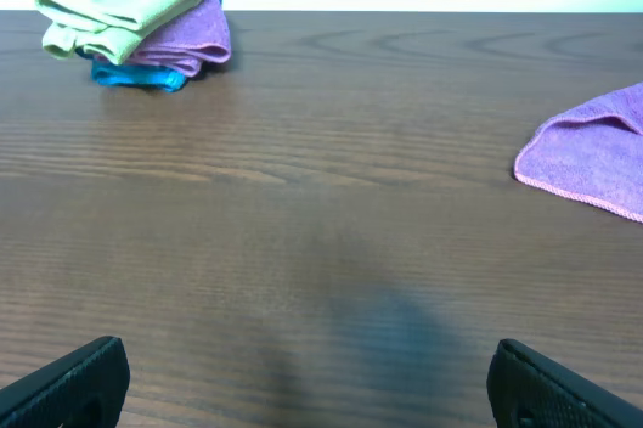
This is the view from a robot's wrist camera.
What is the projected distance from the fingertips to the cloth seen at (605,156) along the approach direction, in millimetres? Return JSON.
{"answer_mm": 250}

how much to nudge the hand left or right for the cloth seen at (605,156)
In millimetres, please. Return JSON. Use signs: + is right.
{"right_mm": 254}

